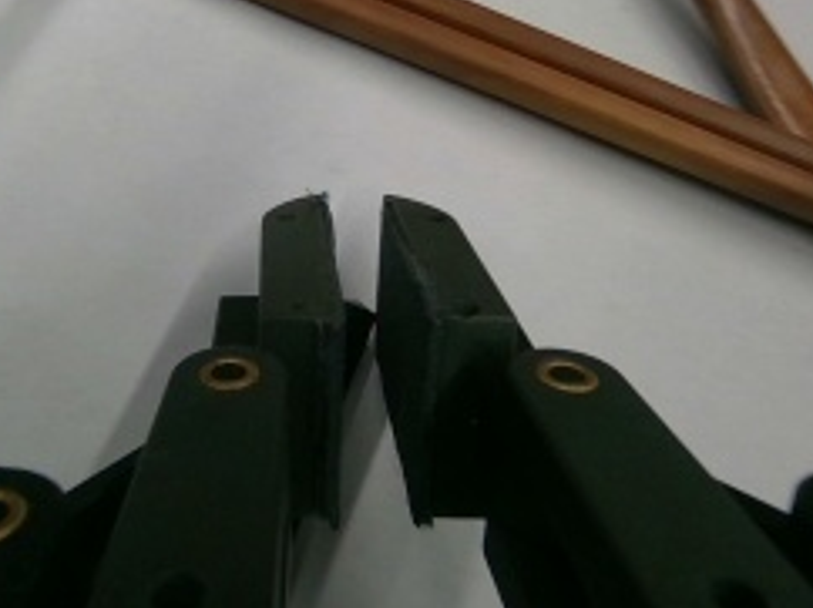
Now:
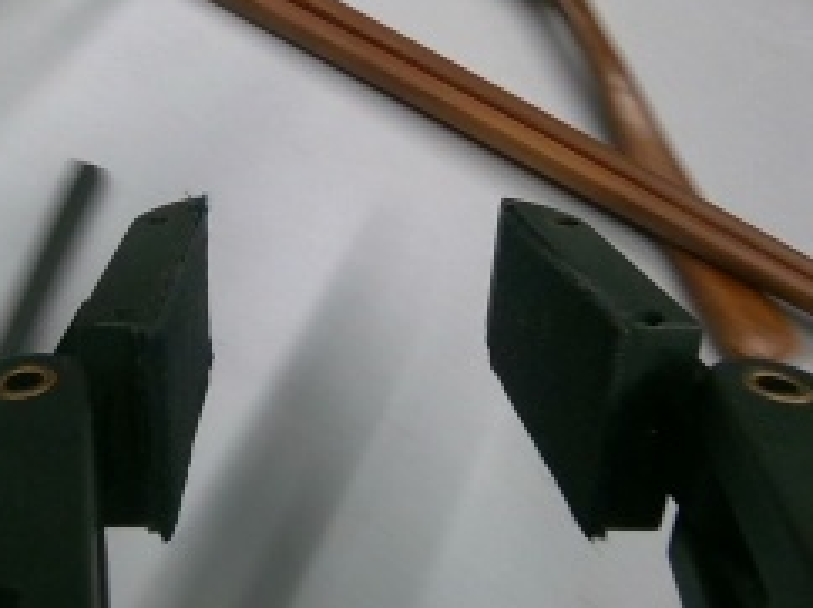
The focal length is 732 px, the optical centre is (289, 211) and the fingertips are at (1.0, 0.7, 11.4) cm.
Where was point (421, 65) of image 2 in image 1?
[478, 31]
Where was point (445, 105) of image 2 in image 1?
[513, 82]
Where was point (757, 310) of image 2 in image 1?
out of view
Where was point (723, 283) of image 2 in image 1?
out of view
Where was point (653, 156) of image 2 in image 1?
[802, 116]
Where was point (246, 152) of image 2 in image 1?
[259, 181]
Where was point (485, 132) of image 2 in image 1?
[573, 113]
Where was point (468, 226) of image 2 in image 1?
[570, 247]
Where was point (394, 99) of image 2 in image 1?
[449, 81]
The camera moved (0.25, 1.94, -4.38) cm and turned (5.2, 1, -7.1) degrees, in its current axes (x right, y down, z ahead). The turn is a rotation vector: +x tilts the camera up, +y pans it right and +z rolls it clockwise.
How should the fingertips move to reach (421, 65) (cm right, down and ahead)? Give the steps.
Same point in image 1: (478, 31)
Lens distortion: small
Corrected for the turn = (478, 31) rotated by (-5.2, -1, 7.1) degrees = (478, 124)
Parallax in y = 124 - 65 = 59 px
Pixels from centre = 124 - 211 = -87 px
Depth = (focal length × move down - pixels from centre × move ahead) / parallax = (732 × 1.94 - (-87) × (-4.38)) / 59 = (1420.08 - 381.06) / 59 = 1039.02 / 59 = 17.6 cm
Right of the camera = (x - centre x) × depth / focal length = (421 - 289) × 17.6 / 732 = 3.2 cm
Down from the camera = (y - centre y) × depth / focal length = (65 - 211) × 17.6 / 732 = -3.5 cm
From the fingertips = (right, down, depth) - fingertips = (3.2, -3.5, 17.6) - (1.0, 0.7, 11.4) = (2.2, -4.2, 6.2) cm
Is that point where the fingertips would close? no
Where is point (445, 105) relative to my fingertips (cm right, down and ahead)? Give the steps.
Same point in image 1: (513, 82)
Lens distortion: small
Corrected for the turn = (513, 82) rotated by (-5.2, -1, 7.1) degrees = (507, 177)
Parallax in y = 177 - 105 = 72 px
Pixels from centre = 177 - 211 = -34 px
Depth = (focal length × move down - pixels from centre × move ahead) / parallax = (732 × 1.94 - (-34) × (-4.38)) / 72 = (1420.08 - 148.92) / 72 = 1271.16 / 72 = 17.7 cm
Right of the camera = (x - centre x) × depth / focal length = (445 - 289) × 17.7 / 732 = 3.8 cm
Down from the camera = (y - centre y) × depth / focal length = (105 - 211) × 17.7 / 732 = -2.6 cm
From the fingertips = (right, down, depth) - fingertips = (3.8, -2.6, 17.7) - (1.0, 0.7, 11.4) = (2.8, -3.3, 6.3) cm
Is that point where the fingertips would close? no
